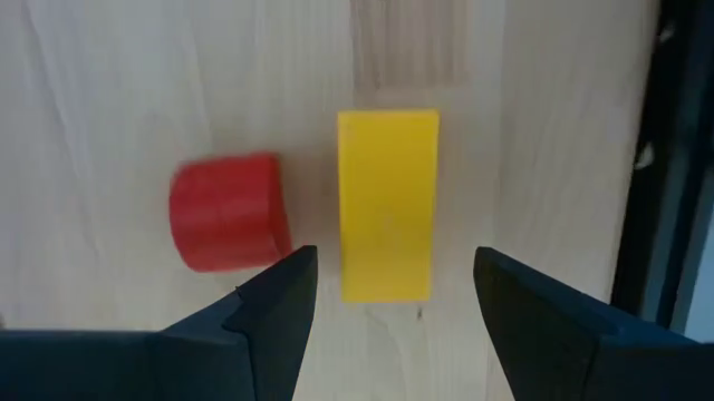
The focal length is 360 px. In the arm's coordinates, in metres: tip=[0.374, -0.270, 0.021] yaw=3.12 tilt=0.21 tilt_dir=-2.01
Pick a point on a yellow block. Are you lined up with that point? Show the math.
Yellow block: at (387, 204)
Going straight down, the gripper lands at: (390, 261)
Error right in the picture ≈ -0.001 m
Error up in the picture ≈ 0.019 m
Picture right, in the arm's axes = (cos(yaw), sin(yaw)) = (cos(3.12), sin(3.12)) = (-1.000, 0.022)
Picture up, in the arm's axes = (-sin(yaw), cos(yaw)) = (-0.022, -1.000)
Move = error right · picture right + error up · picture up = -0.001 · (-1.000, 0.022) + 0.019 · (-0.022, -1.000) = (0.001, -0.019) m
Target = tip + move = (0.374, -0.270) + (0.001, -0.019) = (0.375, -0.289) m
Distance to move = √(0.001² + (-0.019)²) = 0.019 m
Lined up (within 0.02 m)? 0.019 < 0.02, so yes
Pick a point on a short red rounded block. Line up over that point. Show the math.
Short red rounded block: at (228, 211)
Going straight down, the gripper lands at: (390, 261)
Error right in the picture ≈ -0.051 m
Error up in the picture ≈ 0.017 m
Picture right, in the arm's axes = (cos(yaw), sin(yaw)) = (cos(3.12), sin(3.12)) = (-1.000, 0.022)
Picture up, in the arm's axes = (-sin(yaw), cos(yaw)) = (-0.022, -1.000)
Move = error right · picture right + error up · picture up = -0.051 · (-1.000, 0.022) + 0.017 · (-0.022, -1.000) = (0.051, -0.018) m
Target = tip + move = (0.374, -0.270) + (0.051, -0.018) = (0.425, -0.288) m
Distance to move = √(0.051² + (-0.018)²) = 0.054 m
Lined up already (within 0.02 m)? 0.054 ≥ 0.02, so no
